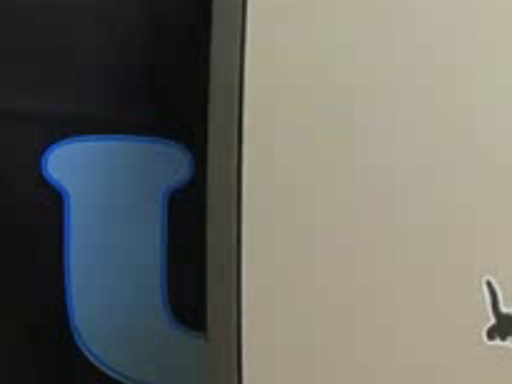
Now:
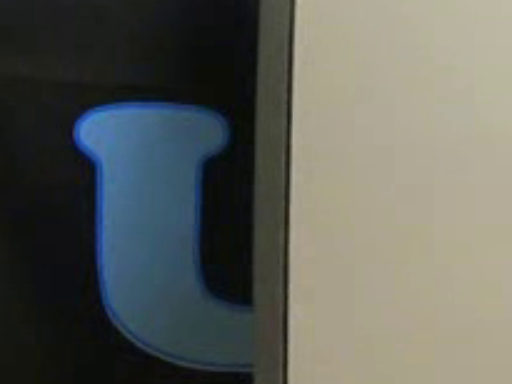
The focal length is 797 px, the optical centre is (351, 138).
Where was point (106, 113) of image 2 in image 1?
[73, 145]
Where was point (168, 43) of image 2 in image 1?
[134, 76]
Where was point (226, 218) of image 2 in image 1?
[187, 249]
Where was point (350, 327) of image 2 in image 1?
[302, 360]
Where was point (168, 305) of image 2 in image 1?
[133, 332]
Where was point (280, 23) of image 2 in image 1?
[231, 66]
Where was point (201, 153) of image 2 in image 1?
[166, 185]
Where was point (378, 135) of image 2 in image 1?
[326, 175]
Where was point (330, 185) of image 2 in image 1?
[281, 223]
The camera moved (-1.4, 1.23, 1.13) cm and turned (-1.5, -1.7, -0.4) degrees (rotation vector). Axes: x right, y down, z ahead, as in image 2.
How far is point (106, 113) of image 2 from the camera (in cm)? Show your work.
Same point in image 1: (73, 145)
Lens distortion: too large to triangulate
Estimated depth ≈ 78.2 cm
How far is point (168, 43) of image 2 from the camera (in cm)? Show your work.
Same point in image 1: (134, 76)
Lens distortion: too large to triangulate
Estimated depth ≈ 78.0 cm
